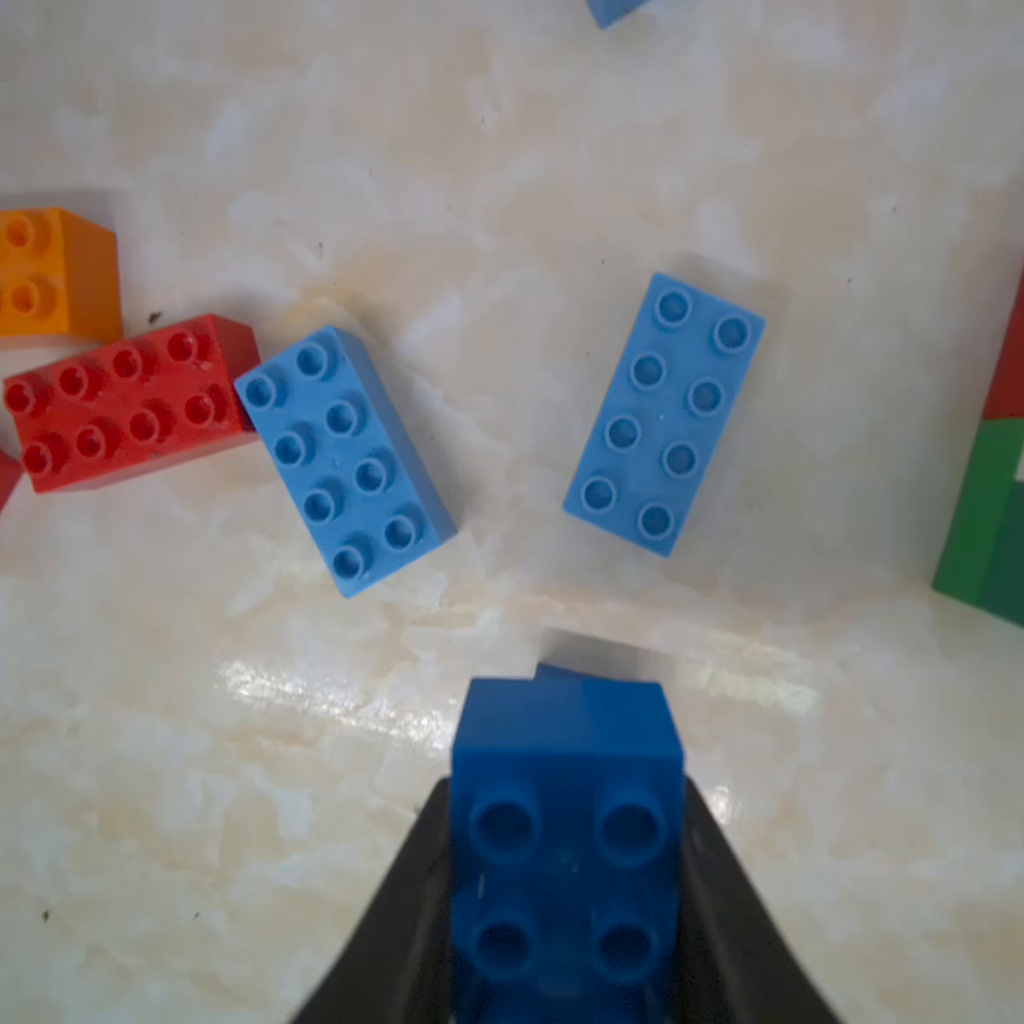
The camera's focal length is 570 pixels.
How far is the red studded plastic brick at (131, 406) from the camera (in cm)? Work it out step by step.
True span ≈ 6.8 cm
Endpoints: (19, 440), (237, 375)
Span in pixels = sqrt((237 - 19)^2 + (440 - 375)^2) = 227 px
Depth = focal length * true span / span in pixels = 570 * 6.8 / 227 = 17.1 cm
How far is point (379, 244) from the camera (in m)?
0.174
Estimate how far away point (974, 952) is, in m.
0.176
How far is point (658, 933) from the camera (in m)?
0.076
